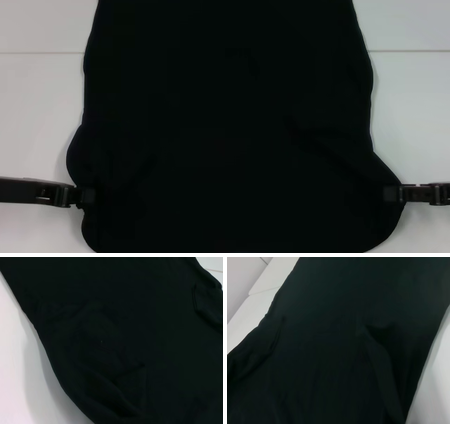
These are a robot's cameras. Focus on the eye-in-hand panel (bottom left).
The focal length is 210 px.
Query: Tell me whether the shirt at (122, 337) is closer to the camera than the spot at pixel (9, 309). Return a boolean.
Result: False
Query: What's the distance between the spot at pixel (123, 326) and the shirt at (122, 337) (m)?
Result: About 0.022 metres apart.
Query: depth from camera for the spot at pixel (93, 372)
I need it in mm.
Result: I'd say 229 millimetres.
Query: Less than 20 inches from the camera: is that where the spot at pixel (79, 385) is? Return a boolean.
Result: True
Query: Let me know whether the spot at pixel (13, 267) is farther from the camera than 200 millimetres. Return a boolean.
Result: True
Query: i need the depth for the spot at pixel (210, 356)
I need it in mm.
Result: It's roughly 361 millimetres from the lens.
